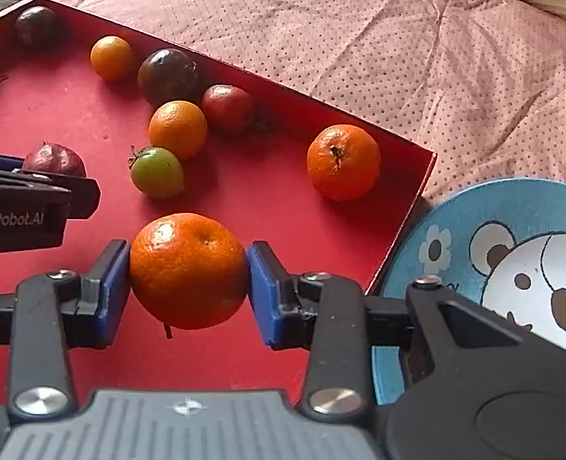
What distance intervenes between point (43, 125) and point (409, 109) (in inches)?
9.82

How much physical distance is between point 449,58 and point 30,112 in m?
0.317

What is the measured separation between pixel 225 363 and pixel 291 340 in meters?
0.125

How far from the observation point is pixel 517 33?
38.1 cm

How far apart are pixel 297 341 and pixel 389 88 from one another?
0.276 m

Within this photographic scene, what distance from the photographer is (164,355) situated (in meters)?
0.219

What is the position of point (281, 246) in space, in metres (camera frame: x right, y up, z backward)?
(-0.001, -0.009, -0.259)

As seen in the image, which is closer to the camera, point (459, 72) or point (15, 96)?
point (15, 96)

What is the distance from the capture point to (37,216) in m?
0.143

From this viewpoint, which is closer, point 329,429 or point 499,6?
point 329,429

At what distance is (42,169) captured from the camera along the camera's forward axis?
8.18 inches

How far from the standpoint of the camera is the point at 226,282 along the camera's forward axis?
0.429 feet

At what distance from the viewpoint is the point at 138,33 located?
31.7 centimetres

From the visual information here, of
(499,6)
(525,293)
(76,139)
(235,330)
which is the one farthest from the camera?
(499,6)

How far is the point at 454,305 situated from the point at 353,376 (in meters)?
0.031

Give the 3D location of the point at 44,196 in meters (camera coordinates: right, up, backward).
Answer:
(-0.075, 0.009, -0.144)

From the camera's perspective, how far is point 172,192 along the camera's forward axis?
0.865 feet

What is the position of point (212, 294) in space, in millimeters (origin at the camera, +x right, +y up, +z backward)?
(-18, -17, -129)

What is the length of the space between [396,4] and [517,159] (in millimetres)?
186

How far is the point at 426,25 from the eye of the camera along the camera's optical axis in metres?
0.387

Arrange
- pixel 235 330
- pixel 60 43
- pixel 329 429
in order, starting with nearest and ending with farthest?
pixel 329 429, pixel 235 330, pixel 60 43

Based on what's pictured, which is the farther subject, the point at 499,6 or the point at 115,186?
the point at 499,6

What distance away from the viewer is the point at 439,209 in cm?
25.1
